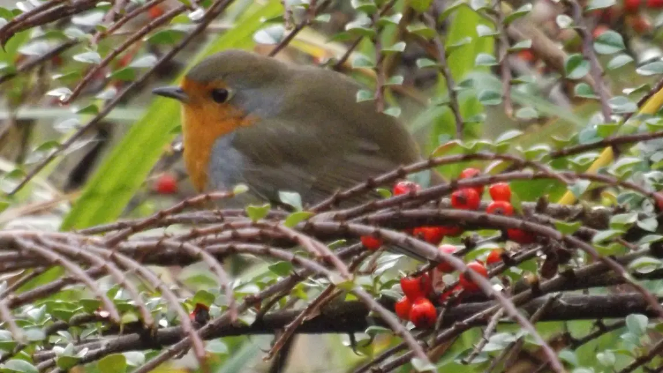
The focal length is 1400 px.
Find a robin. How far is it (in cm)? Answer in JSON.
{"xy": [282, 129], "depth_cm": 59.9}
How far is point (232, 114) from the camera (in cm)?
61.8
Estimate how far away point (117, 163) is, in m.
0.545
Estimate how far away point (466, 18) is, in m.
0.554
